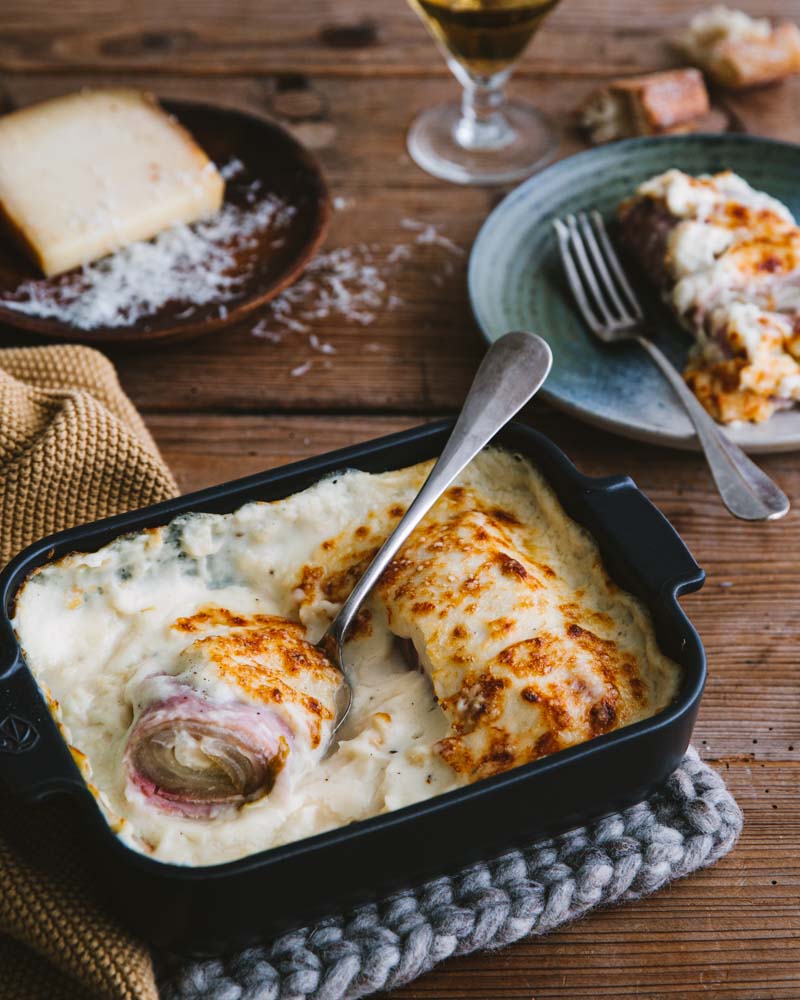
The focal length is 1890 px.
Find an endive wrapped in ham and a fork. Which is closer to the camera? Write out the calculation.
Endive wrapped in ham: at (507, 627), depth ≈ 58.5 cm
Fork: at (628, 325), depth ≈ 80.4 cm
Compare the depths: 58.5 < 80.4
Answer: endive wrapped in ham
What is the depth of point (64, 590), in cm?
59.8
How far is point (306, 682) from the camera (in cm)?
58.9
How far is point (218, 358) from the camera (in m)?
0.819
